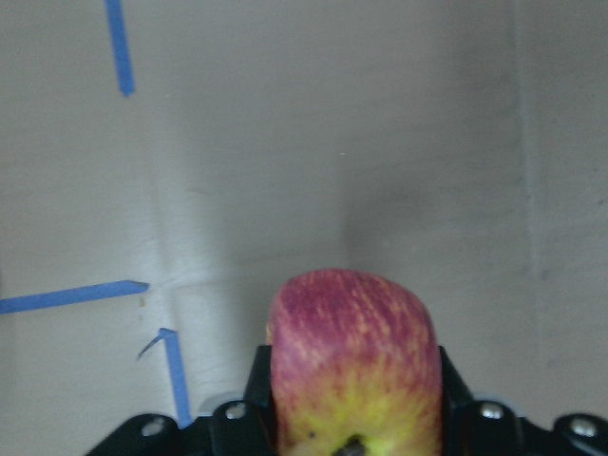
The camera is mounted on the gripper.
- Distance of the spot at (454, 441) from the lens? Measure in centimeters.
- 11.1 cm.
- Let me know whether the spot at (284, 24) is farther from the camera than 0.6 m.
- No.
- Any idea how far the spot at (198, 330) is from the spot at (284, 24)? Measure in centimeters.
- 19.8 cm.
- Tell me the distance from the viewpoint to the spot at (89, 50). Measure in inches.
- 10.5 in.
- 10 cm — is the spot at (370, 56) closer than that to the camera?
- No.
